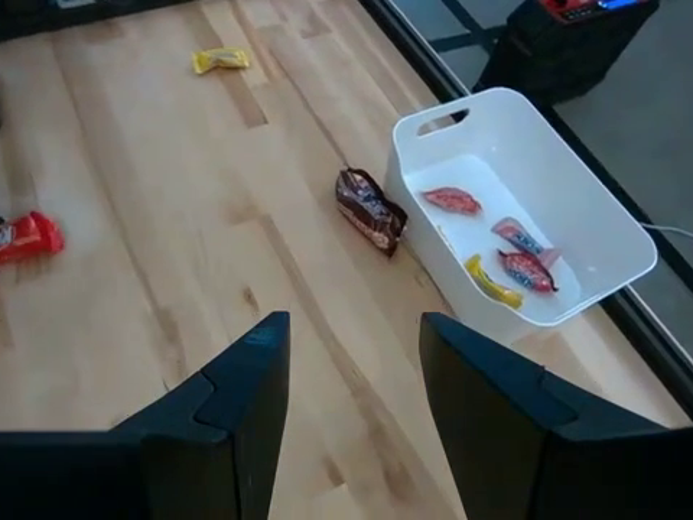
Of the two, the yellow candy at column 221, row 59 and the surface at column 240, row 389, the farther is the yellow candy at column 221, row 59.
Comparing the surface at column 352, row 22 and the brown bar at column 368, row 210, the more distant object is the surface at column 352, row 22.
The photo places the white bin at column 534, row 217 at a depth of 44.6 cm.
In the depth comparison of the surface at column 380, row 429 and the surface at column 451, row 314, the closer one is the surface at column 380, row 429.
